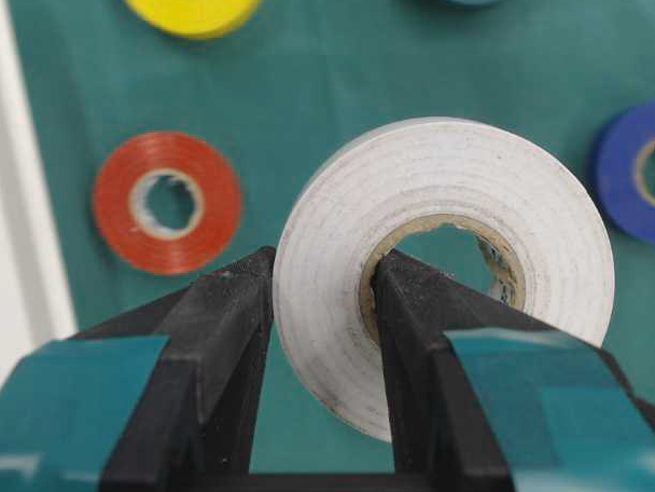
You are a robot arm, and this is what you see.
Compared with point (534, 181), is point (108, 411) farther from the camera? No.
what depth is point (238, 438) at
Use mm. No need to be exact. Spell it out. One hundred twenty-seven millimetres.
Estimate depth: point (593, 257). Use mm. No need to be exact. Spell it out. One hundred forty-one millimetres.
